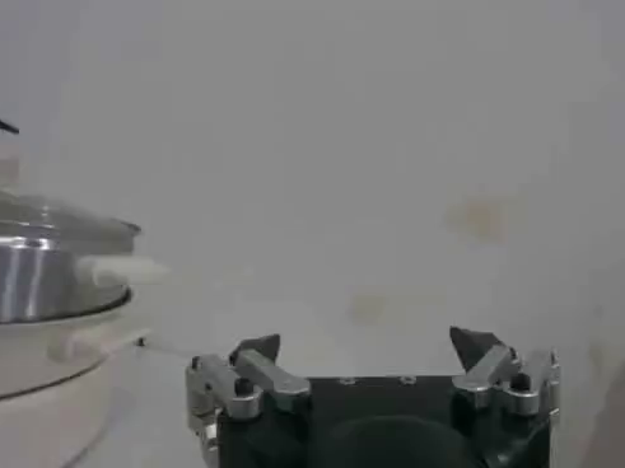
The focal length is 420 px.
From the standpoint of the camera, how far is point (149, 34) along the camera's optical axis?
729 millimetres

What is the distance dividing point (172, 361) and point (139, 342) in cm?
8.8

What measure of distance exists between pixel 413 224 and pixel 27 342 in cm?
50.4

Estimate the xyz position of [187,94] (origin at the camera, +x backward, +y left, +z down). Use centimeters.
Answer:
(-71.7, 20.7, -23.3)

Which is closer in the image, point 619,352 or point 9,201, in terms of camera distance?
point 9,201

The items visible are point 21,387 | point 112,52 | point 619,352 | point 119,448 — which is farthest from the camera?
point 112,52

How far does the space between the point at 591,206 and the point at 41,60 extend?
95.3 cm

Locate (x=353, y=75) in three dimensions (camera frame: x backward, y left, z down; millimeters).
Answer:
(-663, -66, -253)

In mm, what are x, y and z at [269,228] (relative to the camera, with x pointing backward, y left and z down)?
(-694, 70, -9)

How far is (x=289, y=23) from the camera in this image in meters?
0.68

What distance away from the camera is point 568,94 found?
60.3cm

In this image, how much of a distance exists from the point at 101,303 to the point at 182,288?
0.34 meters

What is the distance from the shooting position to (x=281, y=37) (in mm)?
684

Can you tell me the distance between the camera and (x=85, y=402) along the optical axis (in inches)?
15.59

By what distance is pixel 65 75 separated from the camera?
758 millimetres

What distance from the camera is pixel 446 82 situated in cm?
63.6

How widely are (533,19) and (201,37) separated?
20.99 inches

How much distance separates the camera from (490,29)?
2.038 ft

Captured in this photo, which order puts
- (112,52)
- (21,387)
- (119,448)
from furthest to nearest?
1. (112,52)
2. (119,448)
3. (21,387)

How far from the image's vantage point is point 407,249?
65.3cm

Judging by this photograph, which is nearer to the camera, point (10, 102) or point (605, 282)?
point (605, 282)

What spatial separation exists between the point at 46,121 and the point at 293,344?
1.904 feet

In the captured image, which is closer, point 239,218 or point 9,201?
point 9,201
